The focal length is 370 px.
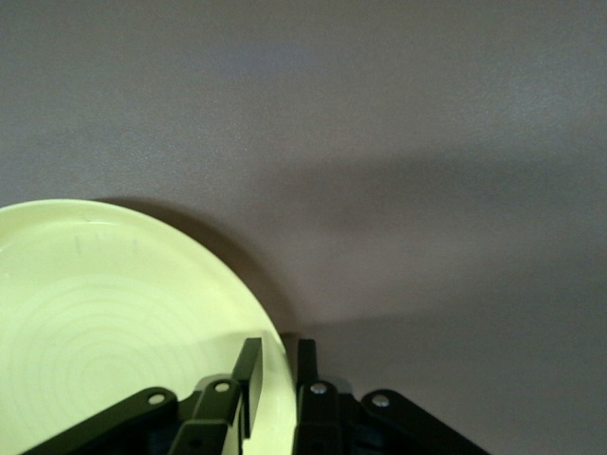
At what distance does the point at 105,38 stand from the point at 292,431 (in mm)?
181

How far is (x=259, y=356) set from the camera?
0.149 metres

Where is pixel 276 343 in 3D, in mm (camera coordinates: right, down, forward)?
(-12, 46, 148)

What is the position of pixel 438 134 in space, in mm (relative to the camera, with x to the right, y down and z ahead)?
(54, -39, 150)

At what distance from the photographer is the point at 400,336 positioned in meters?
0.162

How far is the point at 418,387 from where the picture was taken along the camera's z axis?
0.165 m

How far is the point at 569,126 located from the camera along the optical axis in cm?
14.6

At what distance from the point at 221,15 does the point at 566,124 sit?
146mm

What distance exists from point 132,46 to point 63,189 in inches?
2.69

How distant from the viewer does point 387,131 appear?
0.150 m

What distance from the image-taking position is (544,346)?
0.159m

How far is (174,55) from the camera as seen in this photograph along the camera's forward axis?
0.150 m

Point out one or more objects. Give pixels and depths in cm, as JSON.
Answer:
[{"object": "yellow plate", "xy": [115, 332], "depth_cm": 15.6}]

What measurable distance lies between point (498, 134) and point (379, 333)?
0.097 metres

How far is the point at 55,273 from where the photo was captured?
0.494ft
